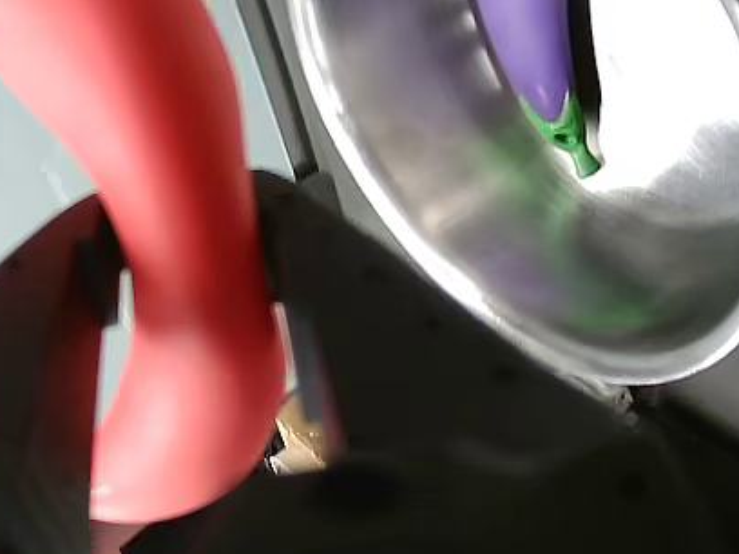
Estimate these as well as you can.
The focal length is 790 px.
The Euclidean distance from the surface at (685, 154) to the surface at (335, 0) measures 0.162 metres.
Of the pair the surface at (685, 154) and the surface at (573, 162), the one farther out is the surface at (573, 162).
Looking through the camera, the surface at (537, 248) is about 0.337 metres away.
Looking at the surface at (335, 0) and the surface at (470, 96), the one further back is the surface at (470, 96).
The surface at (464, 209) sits 0.346 metres from the camera.
